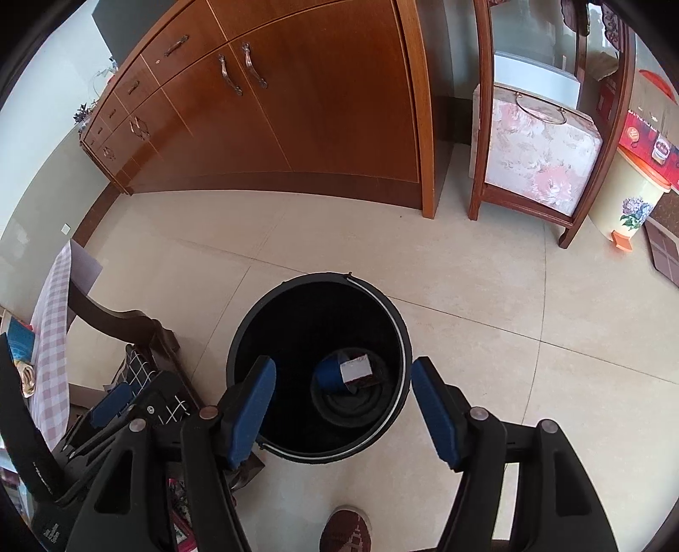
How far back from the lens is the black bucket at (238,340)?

339 mm.

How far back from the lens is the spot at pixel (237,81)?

448 mm.

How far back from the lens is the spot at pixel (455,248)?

593 mm.

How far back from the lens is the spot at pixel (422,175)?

535 mm.

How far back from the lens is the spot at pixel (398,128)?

456 mm.

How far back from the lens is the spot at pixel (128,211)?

1382 mm.

